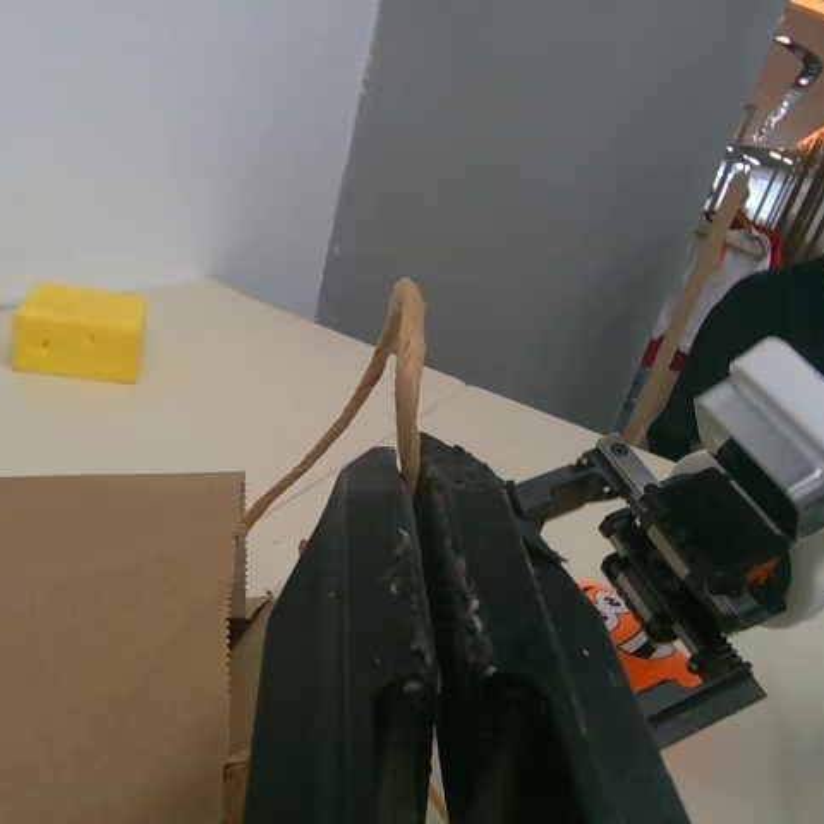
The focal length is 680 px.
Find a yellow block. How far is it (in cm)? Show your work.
Location: (71, 330)
Opposite edges: (13, 324), (141, 340)
Apparent size = √((141 - 13)² + (340 - 324)²) = 129 px
Actual size ≈ 9.5 cm
Depth = focal length × actual size / apparent size = 680 × 9.5 / 129 = 50.1 cm
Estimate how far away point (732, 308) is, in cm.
91.4
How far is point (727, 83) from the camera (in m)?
0.903
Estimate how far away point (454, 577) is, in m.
0.064
